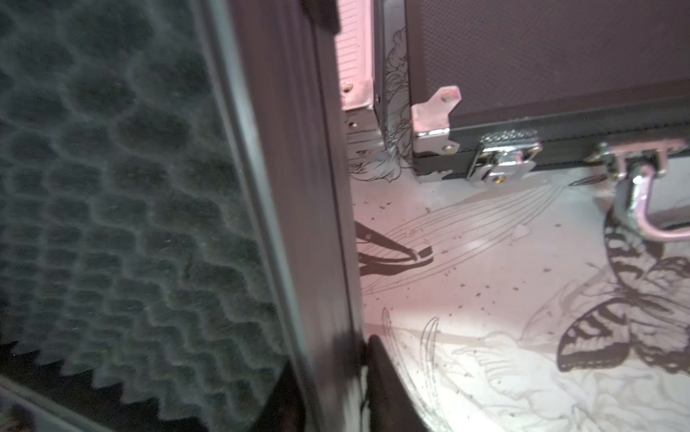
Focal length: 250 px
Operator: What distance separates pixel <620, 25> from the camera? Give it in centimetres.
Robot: 10 centimetres.
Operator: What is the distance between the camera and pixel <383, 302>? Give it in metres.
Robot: 0.17 metres.
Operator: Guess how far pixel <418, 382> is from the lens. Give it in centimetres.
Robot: 15 centimetres.
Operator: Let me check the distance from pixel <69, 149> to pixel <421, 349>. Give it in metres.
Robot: 0.18 metres.
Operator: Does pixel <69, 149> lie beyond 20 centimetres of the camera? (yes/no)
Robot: No.
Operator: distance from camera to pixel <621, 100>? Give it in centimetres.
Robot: 10 centimetres.
